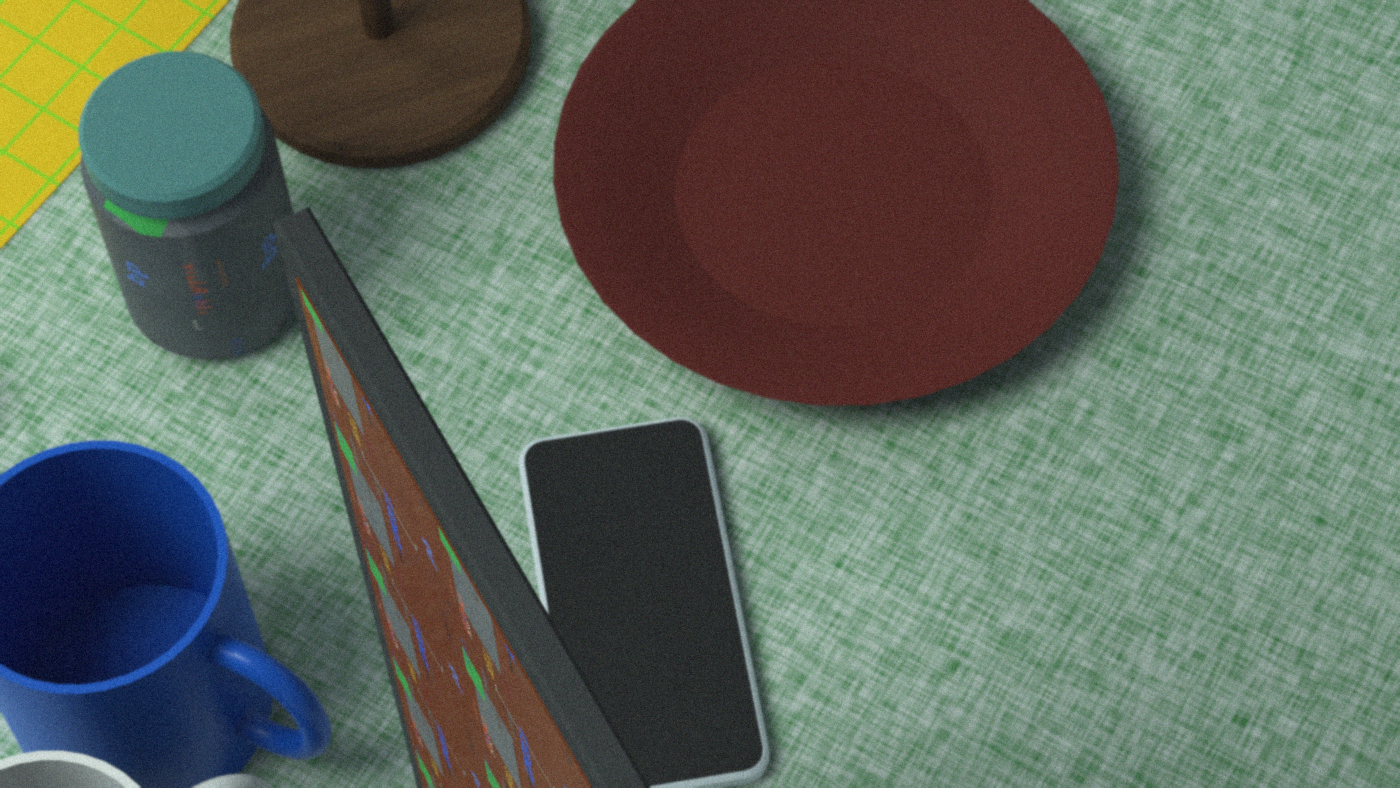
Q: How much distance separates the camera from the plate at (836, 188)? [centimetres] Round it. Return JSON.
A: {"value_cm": 112}
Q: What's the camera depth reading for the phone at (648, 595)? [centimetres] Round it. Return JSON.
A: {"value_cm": 103}
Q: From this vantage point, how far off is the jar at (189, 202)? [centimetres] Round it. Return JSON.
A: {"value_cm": 100}
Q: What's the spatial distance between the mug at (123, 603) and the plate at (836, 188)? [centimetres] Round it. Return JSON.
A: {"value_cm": 30}
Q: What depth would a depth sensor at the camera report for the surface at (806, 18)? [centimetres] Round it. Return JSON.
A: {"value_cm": 115}
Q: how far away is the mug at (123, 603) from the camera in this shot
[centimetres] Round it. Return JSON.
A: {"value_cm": 104}
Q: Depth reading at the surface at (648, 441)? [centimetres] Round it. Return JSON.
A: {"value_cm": 106}
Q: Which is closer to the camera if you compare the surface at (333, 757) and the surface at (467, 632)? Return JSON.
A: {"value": "surface at (467, 632)"}
